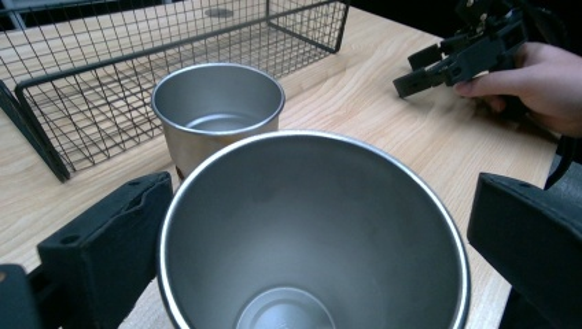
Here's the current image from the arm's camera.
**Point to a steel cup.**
(309,247)

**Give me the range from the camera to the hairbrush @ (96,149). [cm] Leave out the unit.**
Hairbrush not visible.

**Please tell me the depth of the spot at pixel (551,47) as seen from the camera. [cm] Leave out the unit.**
30.1

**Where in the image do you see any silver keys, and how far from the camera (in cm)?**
Silver keys not found.

